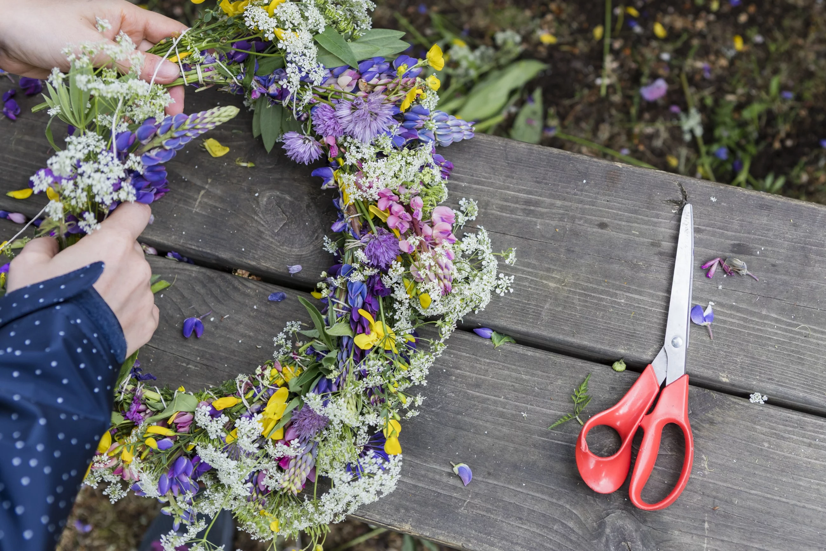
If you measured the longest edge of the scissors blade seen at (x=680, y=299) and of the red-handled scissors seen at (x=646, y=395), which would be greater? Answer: the red-handled scissors
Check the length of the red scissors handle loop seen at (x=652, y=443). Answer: 4 inches
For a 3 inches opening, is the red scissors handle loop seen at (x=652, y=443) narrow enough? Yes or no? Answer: yes
